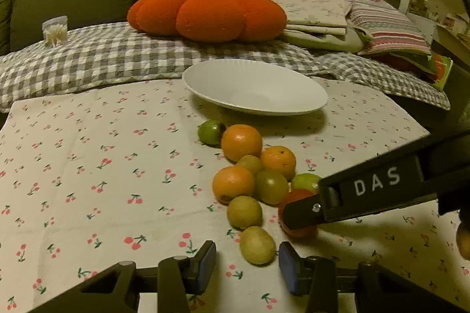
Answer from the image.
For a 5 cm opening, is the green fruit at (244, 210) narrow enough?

Yep.

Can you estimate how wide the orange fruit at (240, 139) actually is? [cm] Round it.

4 cm.

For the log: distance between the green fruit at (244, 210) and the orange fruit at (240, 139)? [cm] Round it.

8 cm.

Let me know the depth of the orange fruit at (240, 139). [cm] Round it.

23 cm.

